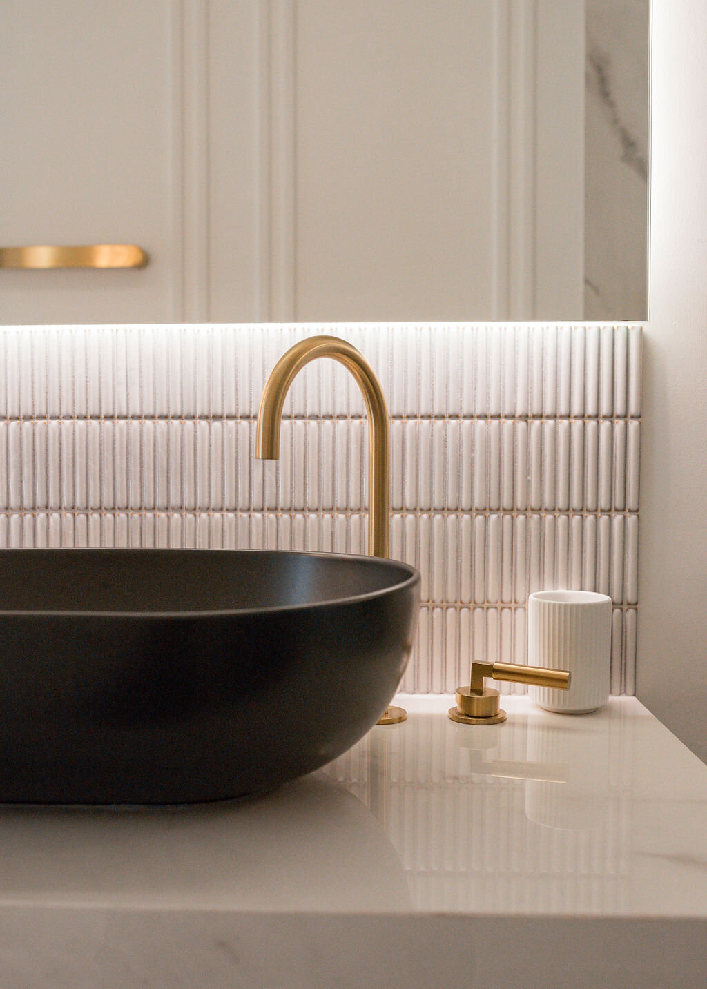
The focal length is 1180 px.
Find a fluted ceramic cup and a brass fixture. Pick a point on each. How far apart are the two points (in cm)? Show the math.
Fluted ceramic cup: pixel (571, 647), depth ≈ 98.3 cm
Brass fixture: pixel (374, 437), depth ≈ 97.7 cm
Difference in the image plane ≈ 23.9 cm
Depth difference = 98.3 - 97.7 = 0.6 cm
Total distance = √(difference in the image plane² + depth difference²) = √(23.9² + 0.6²) = 23.9 cm
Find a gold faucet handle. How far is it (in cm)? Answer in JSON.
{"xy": [489, 699], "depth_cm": 97.9}
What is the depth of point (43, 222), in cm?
105.1
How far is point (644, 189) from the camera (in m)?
1.027
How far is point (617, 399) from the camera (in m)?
1.049
